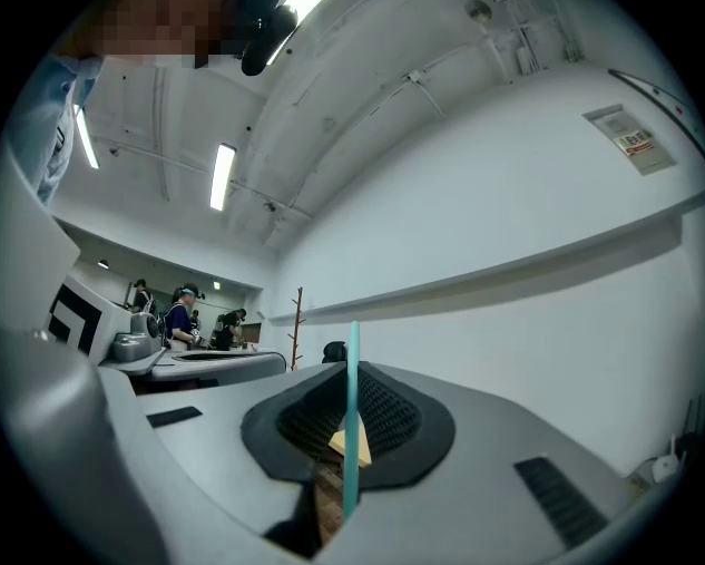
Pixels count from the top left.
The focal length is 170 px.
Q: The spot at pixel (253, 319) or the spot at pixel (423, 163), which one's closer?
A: the spot at pixel (423, 163)
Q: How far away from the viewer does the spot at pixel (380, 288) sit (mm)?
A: 1169 mm
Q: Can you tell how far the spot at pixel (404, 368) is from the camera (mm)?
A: 1022 mm
